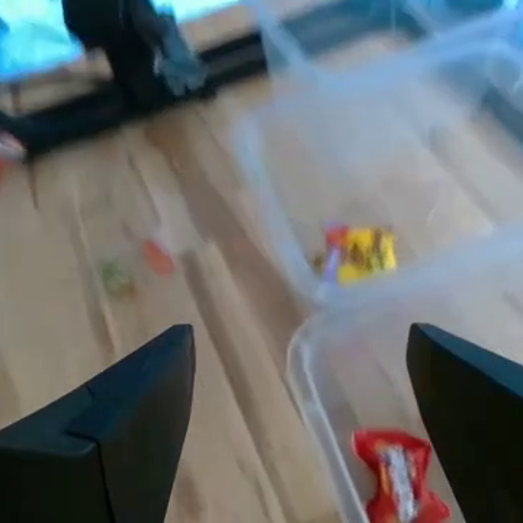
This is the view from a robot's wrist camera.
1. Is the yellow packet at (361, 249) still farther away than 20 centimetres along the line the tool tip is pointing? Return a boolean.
True
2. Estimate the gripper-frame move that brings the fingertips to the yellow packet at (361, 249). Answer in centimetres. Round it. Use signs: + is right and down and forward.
8, 9, 32
